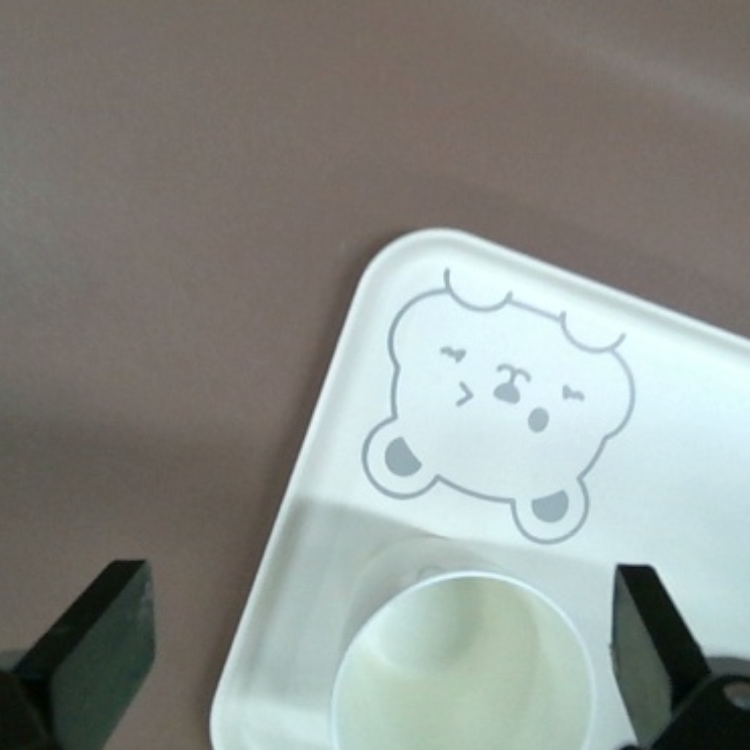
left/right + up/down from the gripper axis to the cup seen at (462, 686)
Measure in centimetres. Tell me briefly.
The gripper should go 2.1 cm right and 8.4 cm down.

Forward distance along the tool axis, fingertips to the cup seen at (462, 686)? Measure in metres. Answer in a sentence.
The gripper's remaining advance to be level with the cup seen at (462, 686) is 0.110 m.

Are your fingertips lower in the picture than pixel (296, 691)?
No.

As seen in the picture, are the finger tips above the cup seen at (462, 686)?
Yes.

